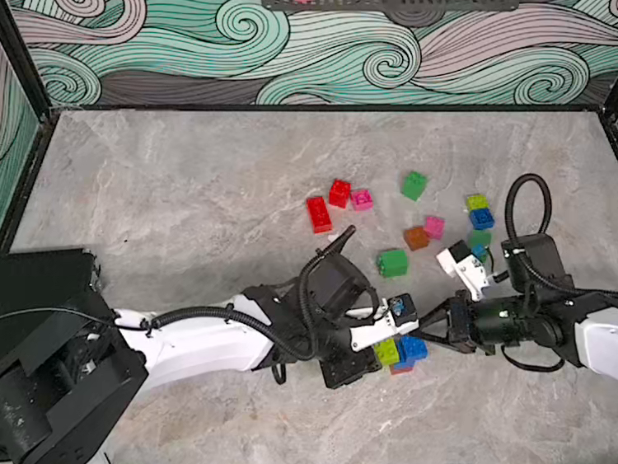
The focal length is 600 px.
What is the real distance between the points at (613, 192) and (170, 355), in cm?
91.7
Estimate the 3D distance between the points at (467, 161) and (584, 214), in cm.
22.4
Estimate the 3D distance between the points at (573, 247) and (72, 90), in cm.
101.6
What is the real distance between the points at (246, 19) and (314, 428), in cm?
71.2
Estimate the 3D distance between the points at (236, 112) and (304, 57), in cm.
18.2
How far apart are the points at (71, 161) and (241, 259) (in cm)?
40.4
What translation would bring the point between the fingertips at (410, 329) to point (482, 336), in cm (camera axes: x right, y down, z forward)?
7.8, -1.1, -7.2
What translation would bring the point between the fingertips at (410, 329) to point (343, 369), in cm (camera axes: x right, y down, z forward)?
-9.9, 3.0, -7.5
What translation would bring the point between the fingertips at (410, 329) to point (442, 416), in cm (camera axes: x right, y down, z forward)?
4.8, 12.7, 1.2
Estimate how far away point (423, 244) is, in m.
1.024
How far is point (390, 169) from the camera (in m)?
1.140
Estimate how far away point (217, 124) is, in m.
1.213
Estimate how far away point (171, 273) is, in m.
0.996
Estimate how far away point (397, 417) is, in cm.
84.3
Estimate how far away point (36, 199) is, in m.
1.095
